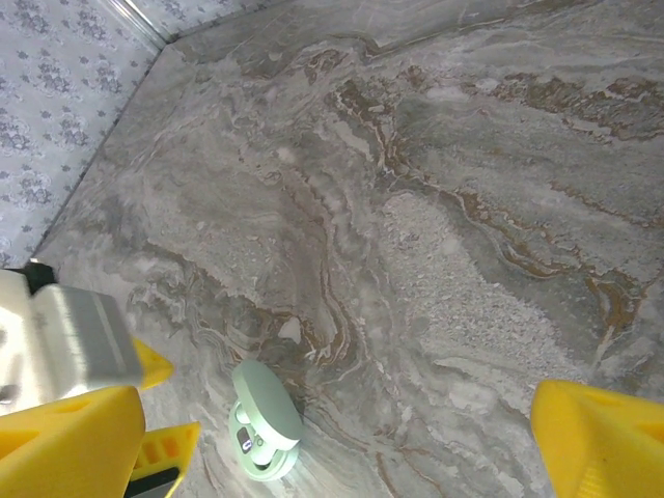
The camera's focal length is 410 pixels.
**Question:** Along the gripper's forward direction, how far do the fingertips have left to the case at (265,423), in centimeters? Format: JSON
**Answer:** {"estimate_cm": 9.1}

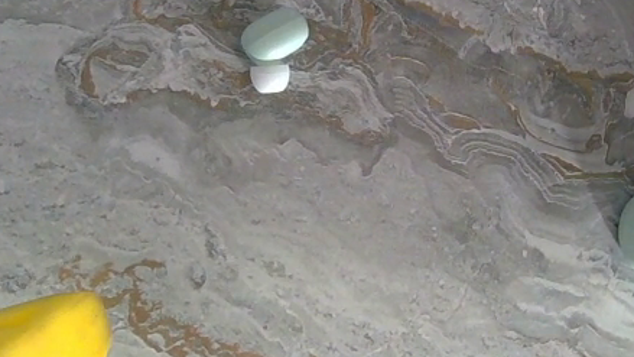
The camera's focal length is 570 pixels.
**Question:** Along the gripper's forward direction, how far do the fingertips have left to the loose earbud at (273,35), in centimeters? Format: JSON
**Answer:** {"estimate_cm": 9.8}

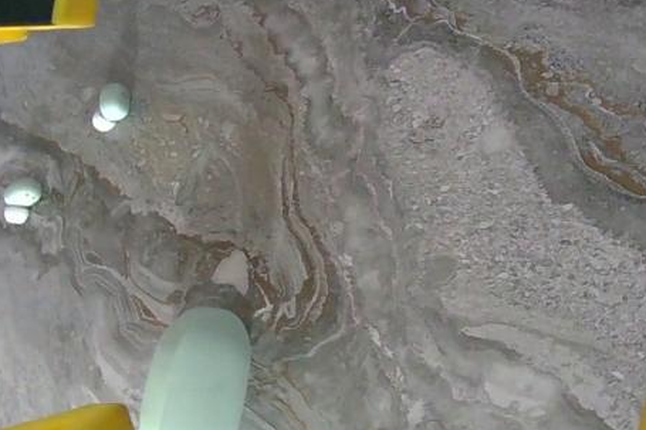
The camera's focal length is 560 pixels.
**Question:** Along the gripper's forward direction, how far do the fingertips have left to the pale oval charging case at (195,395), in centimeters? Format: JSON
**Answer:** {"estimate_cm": 7.1}

